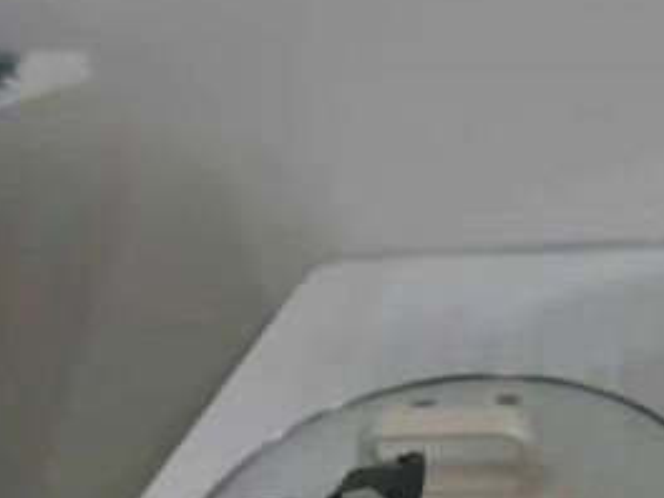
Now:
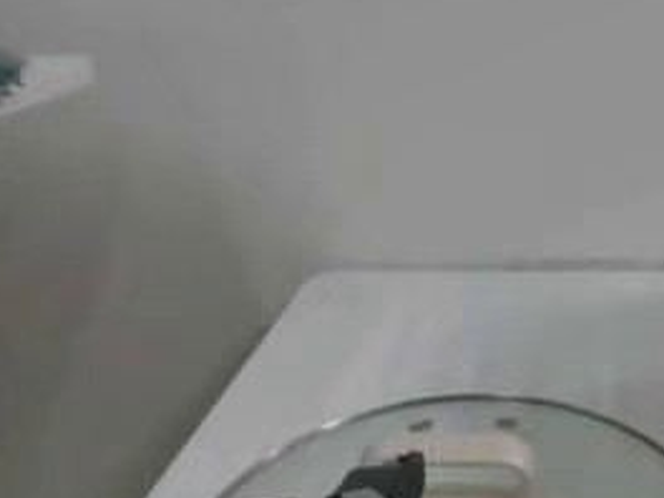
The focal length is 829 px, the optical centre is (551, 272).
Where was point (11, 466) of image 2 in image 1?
[25, 465]
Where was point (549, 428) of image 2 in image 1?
[552, 405]
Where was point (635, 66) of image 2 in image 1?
[631, 43]
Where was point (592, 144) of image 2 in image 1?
[590, 123]
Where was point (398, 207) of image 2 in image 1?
[399, 193]
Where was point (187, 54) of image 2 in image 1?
[183, 46]
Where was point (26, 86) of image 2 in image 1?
[21, 79]
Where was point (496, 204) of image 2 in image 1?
[497, 188]
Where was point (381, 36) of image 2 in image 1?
[375, 21]
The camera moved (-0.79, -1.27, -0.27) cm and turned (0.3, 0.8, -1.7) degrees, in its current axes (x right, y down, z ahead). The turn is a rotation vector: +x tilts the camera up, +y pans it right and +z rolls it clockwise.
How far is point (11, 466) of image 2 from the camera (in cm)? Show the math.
Match in image 1: (25, 465)
Lens distortion: too large to triangulate
Depth: about 85.2 cm
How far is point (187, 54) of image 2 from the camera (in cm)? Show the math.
Match in image 1: (183, 46)
Lens distortion: small
With the camera's turn undone = (183, 46) rotated by (-0.3, -0.8, 1.7) degrees = (176, 38)
Parallax in y = 38 - 54 = -16 px
Pixels from centre = 38 - 272 = -234 px
Depth = (focal length * move down - pixels from centre * move ahead) / parallax = (829 * (-1.27) - (-234) * (-0.27)) / (-16) = (-1052.83 - 63.18) / (-16) = -1116.01 / (-16) = 69.8 cm
